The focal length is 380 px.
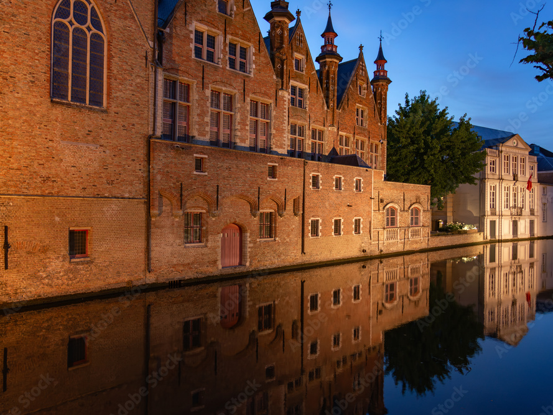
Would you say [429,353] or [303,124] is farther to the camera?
[303,124]

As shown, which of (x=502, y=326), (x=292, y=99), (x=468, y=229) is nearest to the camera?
(x=502, y=326)

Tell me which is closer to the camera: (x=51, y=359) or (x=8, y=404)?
(x=8, y=404)

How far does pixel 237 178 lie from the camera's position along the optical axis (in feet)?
60.9

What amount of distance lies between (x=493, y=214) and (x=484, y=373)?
3869cm

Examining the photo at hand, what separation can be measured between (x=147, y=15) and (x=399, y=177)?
26.5 meters

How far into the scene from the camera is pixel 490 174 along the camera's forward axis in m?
41.6

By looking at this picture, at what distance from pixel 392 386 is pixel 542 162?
5909 centimetres

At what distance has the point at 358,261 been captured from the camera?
24998 millimetres

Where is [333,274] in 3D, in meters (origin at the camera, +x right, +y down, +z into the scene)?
(2.98, 3.46, 19.80)

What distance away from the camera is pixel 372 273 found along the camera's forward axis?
20.4 m

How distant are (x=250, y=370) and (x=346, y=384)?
6.47 feet

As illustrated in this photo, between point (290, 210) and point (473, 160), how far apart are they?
2107cm

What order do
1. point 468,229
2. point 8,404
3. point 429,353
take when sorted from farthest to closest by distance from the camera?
point 468,229 > point 429,353 > point 8,404

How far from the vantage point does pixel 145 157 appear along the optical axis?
50.8 ft

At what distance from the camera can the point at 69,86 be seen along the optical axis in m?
13.6

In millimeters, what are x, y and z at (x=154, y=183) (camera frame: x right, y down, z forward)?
(-4986, -993, 15550)

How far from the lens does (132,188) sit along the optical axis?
1506cm

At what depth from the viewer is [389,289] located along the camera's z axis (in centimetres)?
1642

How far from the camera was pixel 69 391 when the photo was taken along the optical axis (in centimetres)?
684

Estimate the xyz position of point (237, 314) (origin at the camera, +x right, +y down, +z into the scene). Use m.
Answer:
(-1.23, 3.35, 11.91)

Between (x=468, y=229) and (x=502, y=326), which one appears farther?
(x=468, y=229)

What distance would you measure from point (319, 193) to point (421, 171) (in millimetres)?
15367
